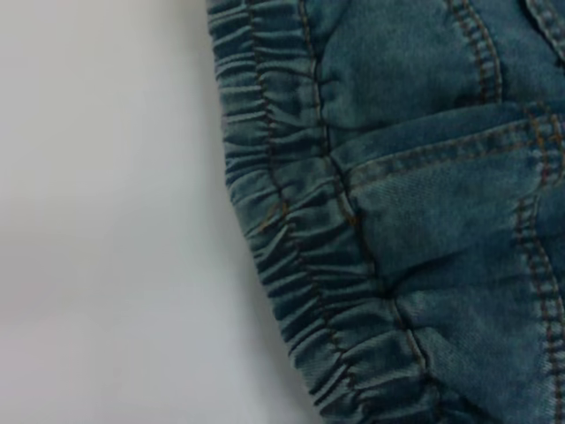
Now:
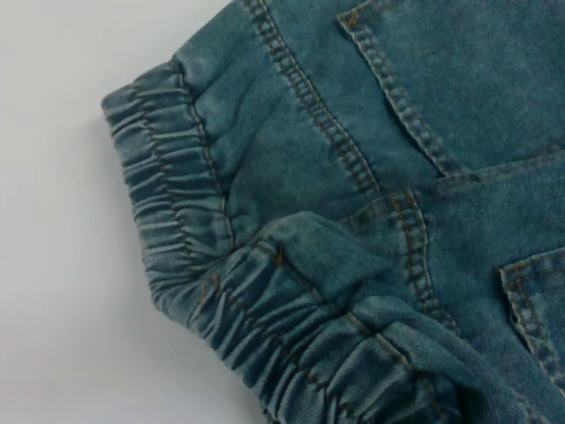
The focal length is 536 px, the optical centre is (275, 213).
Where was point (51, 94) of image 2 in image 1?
out of view
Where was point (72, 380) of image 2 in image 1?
[131, 220]
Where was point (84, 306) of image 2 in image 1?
[148, 145]
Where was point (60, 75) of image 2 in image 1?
out of view
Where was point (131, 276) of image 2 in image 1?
[202, 121]
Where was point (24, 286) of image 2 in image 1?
[83, 117]
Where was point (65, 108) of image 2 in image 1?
out of view
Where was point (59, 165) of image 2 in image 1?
out of view
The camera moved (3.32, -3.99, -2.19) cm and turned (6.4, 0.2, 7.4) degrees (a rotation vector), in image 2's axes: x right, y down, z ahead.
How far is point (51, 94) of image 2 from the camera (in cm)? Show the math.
Match in image 1: out of view, so can't triangulate
Estimated depth: about 29.7 cm
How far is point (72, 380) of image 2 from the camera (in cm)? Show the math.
Match in image 1: (131, 220)
Lens distortion: small
Without the rotation = (131, 220) rotated by (-6.4, -0.2, -7.4) degrees = (134, 299)
Shift in y = 299 - 380 = -81 px
Pixels from centre = 299 - 213 = 86 px
Depth = (focal length * move down - pixels from centre * move ahead) / shift = (536 * (-3.99) - 86 * (-2.19)) / (-81) = (-2138.64 - (-188.34)) / (-81) = -1950.3 / (-81) = 24.1 cm
